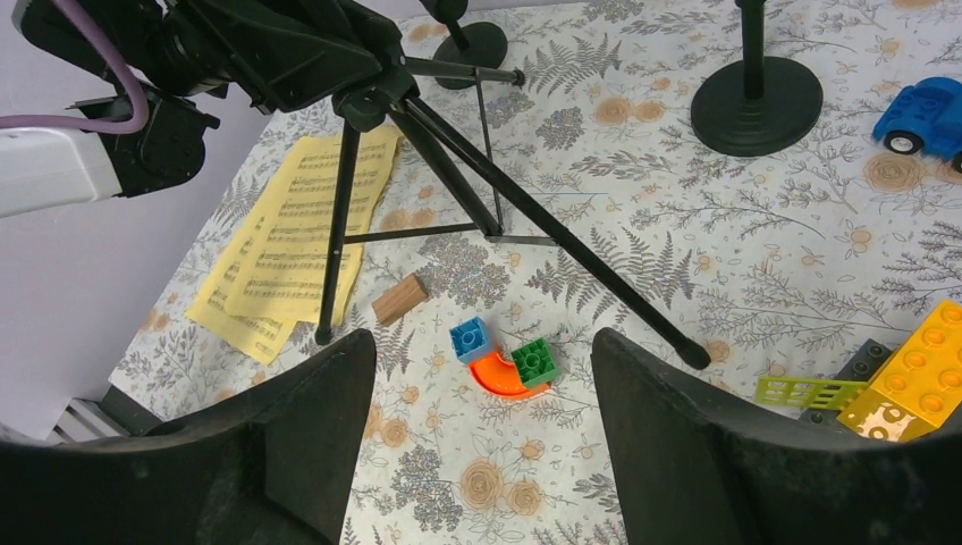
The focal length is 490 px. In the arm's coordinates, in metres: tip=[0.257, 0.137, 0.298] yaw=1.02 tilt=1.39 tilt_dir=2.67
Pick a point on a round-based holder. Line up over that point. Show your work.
Round-based holder: at (743, 125)
Spot straight below the gripper: (640, 464)
Offset right in the picture ≈ 0.142 m
Offset up in the picture ≈ 0.285 m
Picture right, in the arm's axes = (cos(yaw), sin(yaw)) = (cos(1.02), sin(1.02)) = (0.523, 0.852)
Picture up, in the arm's axes = (-sin(yaw), cos(yaw)) = (-0.852, 0.523)
Move = offset right × picture right + offset up × picture up = 0.142 × (0.523, 0.852) + 0.285 × (-0.852, 0.523) = (-0.169, 0.270) m
Goal = tip + move = (0.257, 0.137) + (-0.169, 0.270) = (0.088, 0.407) m
Length of the move = √((-0.169)² + 0.270²) = 0.319 m
Lined up before the move (within 0.02 m)? 0.319 ≥ 0.02, so no
